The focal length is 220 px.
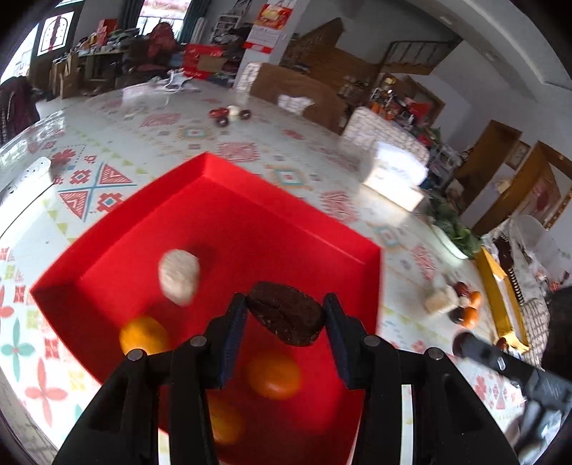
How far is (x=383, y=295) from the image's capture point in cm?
23.7

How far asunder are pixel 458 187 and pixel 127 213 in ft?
13.521

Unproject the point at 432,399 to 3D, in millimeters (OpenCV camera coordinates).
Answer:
(46, 49, 44)

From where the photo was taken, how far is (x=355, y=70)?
2.944 m

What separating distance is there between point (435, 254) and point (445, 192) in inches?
143.54

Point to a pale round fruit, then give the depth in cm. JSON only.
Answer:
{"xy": [179, 275], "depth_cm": 13.0}

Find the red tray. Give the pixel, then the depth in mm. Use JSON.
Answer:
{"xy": [229, 186], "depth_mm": 248}

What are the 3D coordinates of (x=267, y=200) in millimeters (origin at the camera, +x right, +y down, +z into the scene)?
(-19, -46, 242)

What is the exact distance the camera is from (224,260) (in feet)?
0.611

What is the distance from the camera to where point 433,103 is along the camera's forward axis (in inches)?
121.70

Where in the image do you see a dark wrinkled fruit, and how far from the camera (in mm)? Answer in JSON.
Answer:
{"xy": [286, 315], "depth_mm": 104}

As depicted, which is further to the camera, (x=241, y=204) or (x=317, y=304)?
(x=241, y=204)

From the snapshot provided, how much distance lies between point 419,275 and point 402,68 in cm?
484.5

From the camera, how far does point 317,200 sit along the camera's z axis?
31.3cm

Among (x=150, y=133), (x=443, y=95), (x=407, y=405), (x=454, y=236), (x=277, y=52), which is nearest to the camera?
(x=407, y=405)

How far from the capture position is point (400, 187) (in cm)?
40.5

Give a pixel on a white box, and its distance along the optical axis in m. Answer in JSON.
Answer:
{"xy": [393, 175], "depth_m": 0.395}

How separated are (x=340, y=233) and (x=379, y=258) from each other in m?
0.051

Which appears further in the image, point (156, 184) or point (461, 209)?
point (461, 209)

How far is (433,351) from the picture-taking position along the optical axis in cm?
6.5

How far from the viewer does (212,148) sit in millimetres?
308
